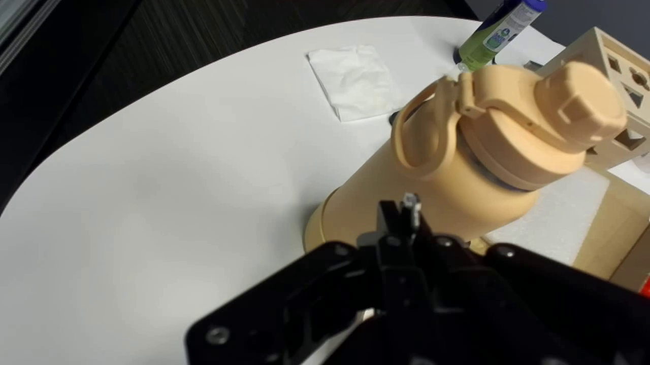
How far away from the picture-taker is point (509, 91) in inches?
6.98

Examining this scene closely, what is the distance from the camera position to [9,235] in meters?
0.273

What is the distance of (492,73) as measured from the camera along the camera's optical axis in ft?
0.595

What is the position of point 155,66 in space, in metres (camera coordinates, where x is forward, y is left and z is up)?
(1.231, 0.568, 0.390)

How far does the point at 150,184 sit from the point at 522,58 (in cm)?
66.5

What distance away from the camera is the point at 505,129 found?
176 millimetres

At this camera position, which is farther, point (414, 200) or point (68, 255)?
point (68, 255)

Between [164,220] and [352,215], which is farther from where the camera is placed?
[164,220]

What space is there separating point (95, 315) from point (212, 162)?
158mm

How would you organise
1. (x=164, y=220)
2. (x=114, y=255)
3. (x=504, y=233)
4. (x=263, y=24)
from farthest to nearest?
1. (x=263, y=24)
2. (x=504, y=233)
3. (x=164, y=220)
4. (x=114, y=255)

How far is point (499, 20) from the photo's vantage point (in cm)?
52.9

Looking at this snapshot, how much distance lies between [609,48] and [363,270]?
617 mm

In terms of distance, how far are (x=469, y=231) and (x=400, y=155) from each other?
6.2cm

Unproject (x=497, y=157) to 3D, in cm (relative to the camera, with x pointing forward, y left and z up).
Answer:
(18.2, -8.3, 1.3)

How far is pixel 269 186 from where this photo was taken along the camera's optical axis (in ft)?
1.230

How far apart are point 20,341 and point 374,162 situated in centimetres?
26.6

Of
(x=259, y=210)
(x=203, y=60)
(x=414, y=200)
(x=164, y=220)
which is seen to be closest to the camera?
(x=414, y=200)

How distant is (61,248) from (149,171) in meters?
0.090

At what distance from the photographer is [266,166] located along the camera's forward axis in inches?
15.09

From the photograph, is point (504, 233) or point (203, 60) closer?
point (504, 233)

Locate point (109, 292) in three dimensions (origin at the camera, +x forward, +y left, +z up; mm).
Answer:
(282, 165, -83)

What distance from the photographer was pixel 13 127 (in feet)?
0.997

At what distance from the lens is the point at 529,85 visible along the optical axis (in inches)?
7.34
